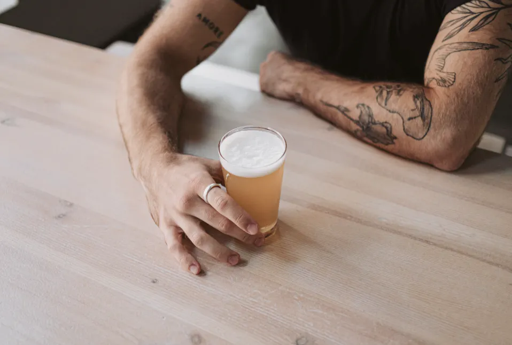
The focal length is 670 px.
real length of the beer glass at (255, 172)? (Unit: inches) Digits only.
5.1
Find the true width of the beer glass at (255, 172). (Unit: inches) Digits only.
2.8
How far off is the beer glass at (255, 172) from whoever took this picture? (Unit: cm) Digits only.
75.3
